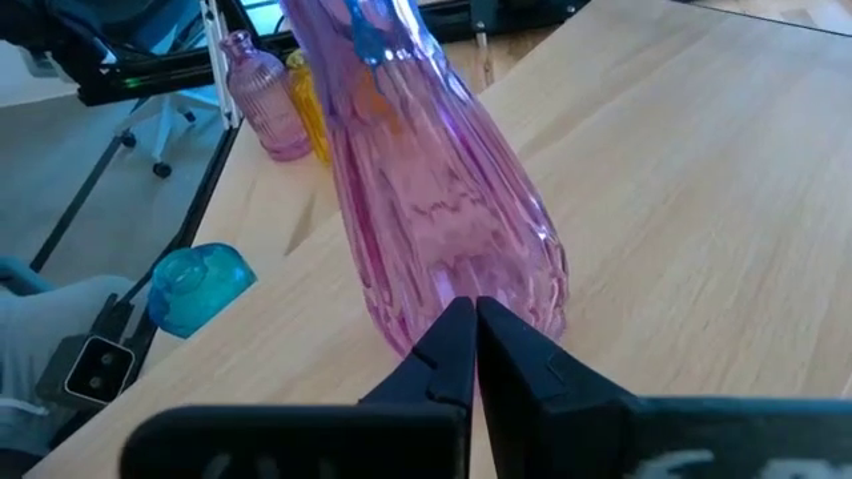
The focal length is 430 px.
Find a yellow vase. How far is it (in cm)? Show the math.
Location: (302, 95)
Edge pixels: (292, 53), (322, 161)
Apparent size = √((322 - 292)² + (161 - 53)²) = 112 px
Actual size ≈ 10.7 cm
Distance = focal length × actual size / apparent size = 430 × 10.7 / 112 = 41.1 cm
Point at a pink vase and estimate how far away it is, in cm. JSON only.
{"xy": [258, 88], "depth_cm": 42.5}
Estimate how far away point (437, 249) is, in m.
0.121
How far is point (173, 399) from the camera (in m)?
0.174
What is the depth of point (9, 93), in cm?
264.8
